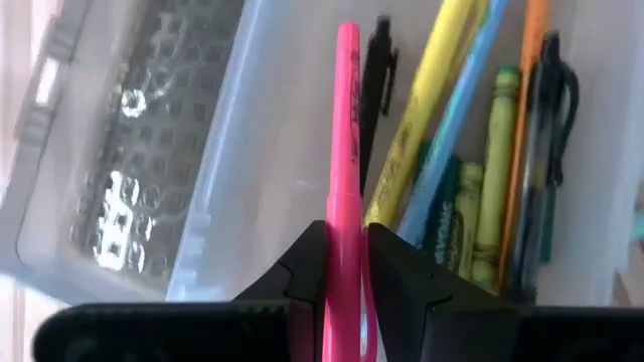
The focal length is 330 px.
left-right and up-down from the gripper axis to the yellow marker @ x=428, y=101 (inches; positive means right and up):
1.1, 1.7
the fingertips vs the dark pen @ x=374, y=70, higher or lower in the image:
lower
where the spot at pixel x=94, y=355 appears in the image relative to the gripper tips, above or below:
below
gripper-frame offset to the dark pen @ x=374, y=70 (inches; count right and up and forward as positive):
0.4, 2.1, 1.8
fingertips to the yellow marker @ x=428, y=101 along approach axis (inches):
1.1
